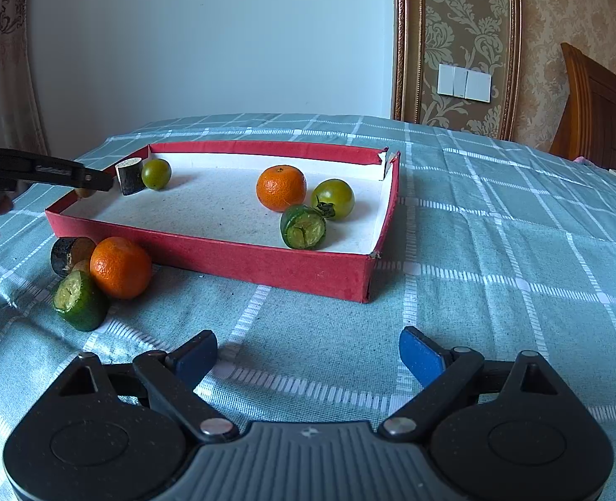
| measured distance the spot at pixel <437, 444> to the spot at pixel <481, 74> (cm) | 94.0 |
| nearest to cam (the spot at pixel <437, 444>|the spot at pixel <481, 74>) | spot at pixel <437, 444> |
| farther from lens, the spot at pixel <295, 308> or the spot at pixel <72, 385> | spot at pixel <295, 308> |
| estimated 3D distance, the spot at pixel <245, 118> to the spot at pixel <72, 385> (cm) | 63.0 |
| the spot at pixel <417, 75> distance from lens (cm) | 69.2 |
